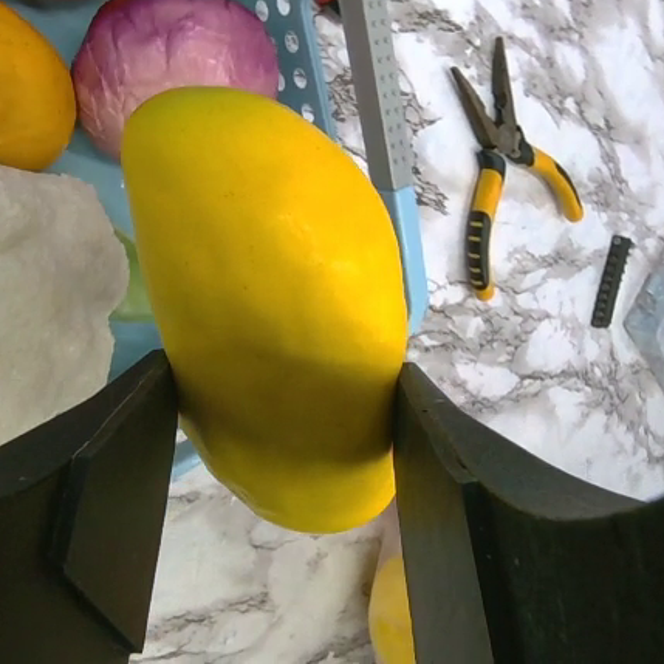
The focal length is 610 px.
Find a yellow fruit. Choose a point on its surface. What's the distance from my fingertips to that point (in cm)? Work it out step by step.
Where the fingertips would meet: pixel (281, 376), depth ≈ 14.9 cm
Yellow fruit: pixel (266, 242), depth ≈ 11.1 cm
Ahead = object depth - fingertip depth = 11.1 - 14.9 = -3.8 cm
Right of the fingertips ≈ -0.1 cm
Down from the fingertips ≈ -2.9 cm
Straight-line distance = √(ahead² + right² + down²) = √((-3.8)² + (-0.1)² + (-2.9)²) = 4.8 cm
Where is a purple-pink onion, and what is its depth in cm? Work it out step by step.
Pixel: (157, 37)
Edge pixels: (77, 92), (258, 21)
Apparent size = √((258 - 77)² + (92 - 21)²) = 194 px
Physical size ≈ 6.8 cm
Distance from the camera = focal length × physical size / apparent size = 610 × 6.8 / 194 = 21.4 cm
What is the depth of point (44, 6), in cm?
22.7
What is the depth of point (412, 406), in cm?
11.3
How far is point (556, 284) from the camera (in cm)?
46.5
